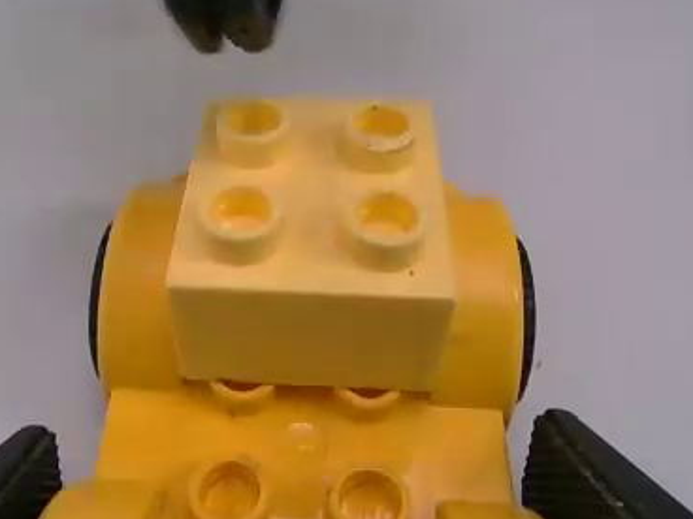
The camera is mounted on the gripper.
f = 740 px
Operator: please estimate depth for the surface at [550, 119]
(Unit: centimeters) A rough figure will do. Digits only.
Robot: 17
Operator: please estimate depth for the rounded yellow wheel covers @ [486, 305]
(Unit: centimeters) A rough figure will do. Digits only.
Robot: 10
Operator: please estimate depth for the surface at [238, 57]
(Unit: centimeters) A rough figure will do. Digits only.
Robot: 17
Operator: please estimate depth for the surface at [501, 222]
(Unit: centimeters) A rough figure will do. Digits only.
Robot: 10
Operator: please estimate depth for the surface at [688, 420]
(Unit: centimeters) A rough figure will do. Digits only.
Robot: 12
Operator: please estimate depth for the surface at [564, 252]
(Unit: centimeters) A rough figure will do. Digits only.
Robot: 14
